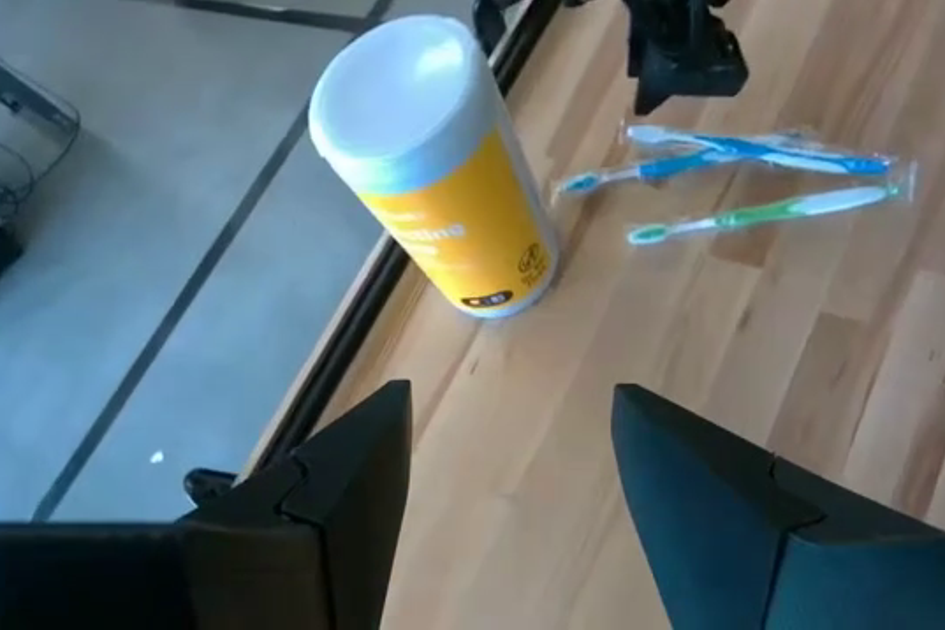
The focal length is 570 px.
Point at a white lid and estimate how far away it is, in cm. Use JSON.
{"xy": [398, 113], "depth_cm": 30.3}
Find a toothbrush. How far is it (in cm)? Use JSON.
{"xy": [856, 197], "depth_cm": 40.4}
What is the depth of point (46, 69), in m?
3.006
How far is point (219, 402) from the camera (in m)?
1.782
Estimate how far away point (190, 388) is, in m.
1.845
